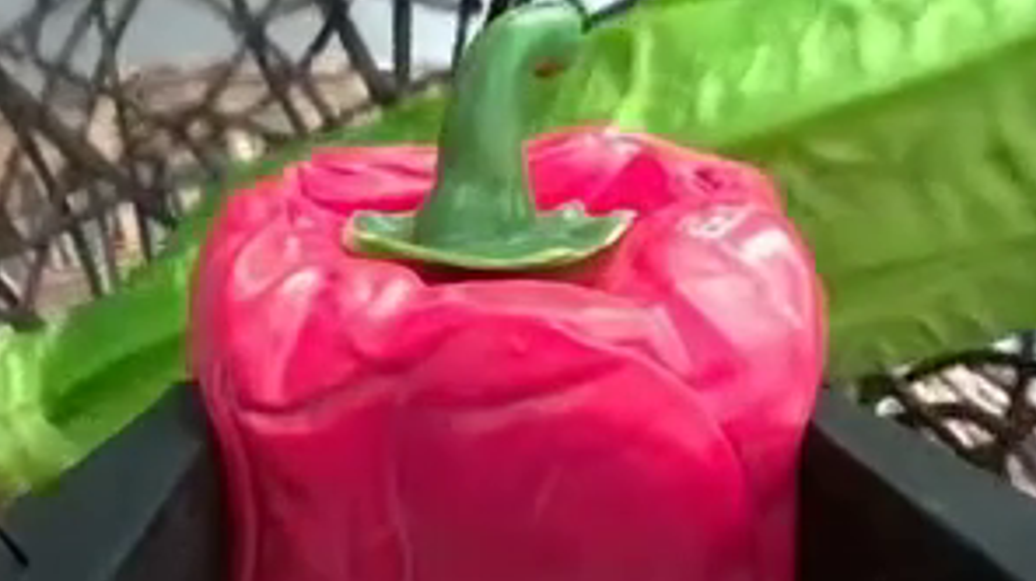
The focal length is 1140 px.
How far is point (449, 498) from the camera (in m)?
0.087
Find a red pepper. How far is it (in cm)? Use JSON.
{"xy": [505, 488], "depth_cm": 8.6}
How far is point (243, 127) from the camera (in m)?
0.289
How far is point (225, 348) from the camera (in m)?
0.091
